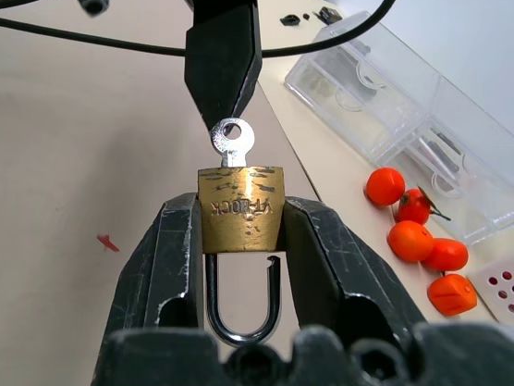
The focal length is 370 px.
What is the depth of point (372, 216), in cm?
38.4
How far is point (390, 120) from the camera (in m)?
0.42
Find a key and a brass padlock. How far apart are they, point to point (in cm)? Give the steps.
Key: pixel (232, 143), depth ≈ 11.4 cm
Brass padlock: pixel (241, 208), depth ≈ 10.0 cm
Offset across the image ≈ 2.0 cm
Depth offset = 11.4 - 10.0 = 1.4 cm
Total distance = √(offset across the image² + depth offset²) = √(2.0² + 1.4²) = 2.4 cm
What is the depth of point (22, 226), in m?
0.21
